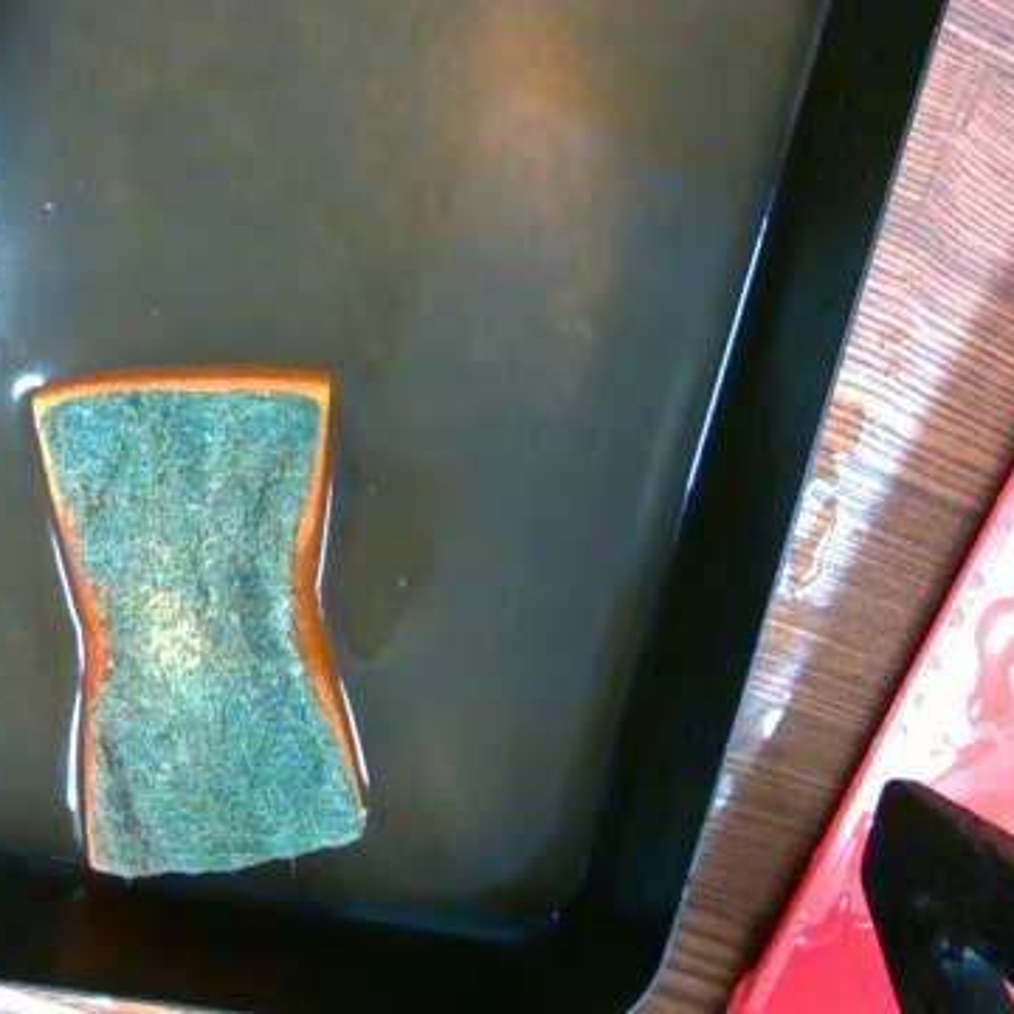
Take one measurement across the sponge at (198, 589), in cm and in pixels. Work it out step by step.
Actual span ≈ 9.8 cm
Edge pixels: (180, 372), (222, 869)
Span in the image = √((222 − 180)² + (869 − 372)²) = 499 px
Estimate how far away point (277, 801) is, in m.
0.180
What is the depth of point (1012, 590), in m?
0.236
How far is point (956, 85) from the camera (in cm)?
21.9
